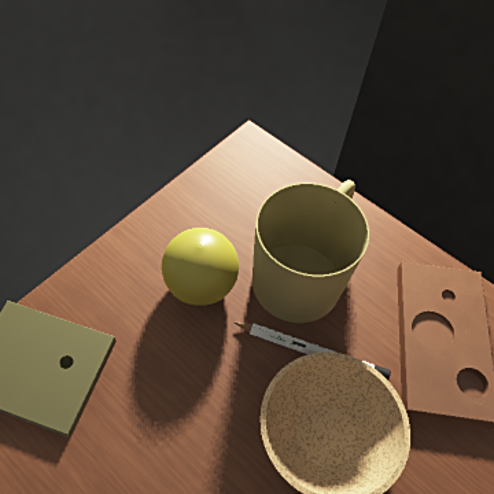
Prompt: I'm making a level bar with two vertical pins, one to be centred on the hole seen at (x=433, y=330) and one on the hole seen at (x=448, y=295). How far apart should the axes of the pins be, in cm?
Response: ~4 cm

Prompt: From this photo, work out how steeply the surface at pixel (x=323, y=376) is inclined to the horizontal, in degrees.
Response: ~51°

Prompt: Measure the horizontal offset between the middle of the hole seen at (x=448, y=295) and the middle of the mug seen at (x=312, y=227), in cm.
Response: ~13 cm

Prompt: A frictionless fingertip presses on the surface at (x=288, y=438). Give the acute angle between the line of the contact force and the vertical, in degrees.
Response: ~42°

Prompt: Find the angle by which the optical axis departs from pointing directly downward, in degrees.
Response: ~32°

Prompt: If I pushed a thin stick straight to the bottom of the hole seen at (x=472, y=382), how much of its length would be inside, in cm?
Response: ~1 cm

